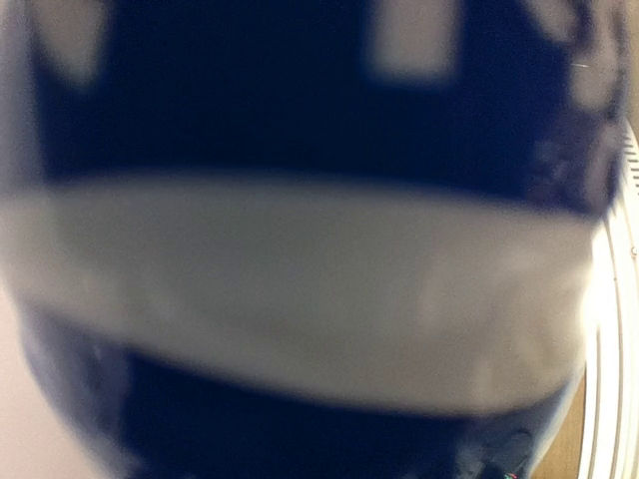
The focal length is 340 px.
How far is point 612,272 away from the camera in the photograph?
278 mm

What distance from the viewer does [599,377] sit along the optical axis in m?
0.26

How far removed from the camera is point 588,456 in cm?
23.7

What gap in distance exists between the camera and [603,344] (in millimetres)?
265

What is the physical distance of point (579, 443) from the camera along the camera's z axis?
0.25 metres

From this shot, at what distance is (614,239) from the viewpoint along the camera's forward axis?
0.28 m

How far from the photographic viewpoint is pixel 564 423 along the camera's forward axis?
10.22 inches

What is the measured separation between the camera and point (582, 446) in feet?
0.80
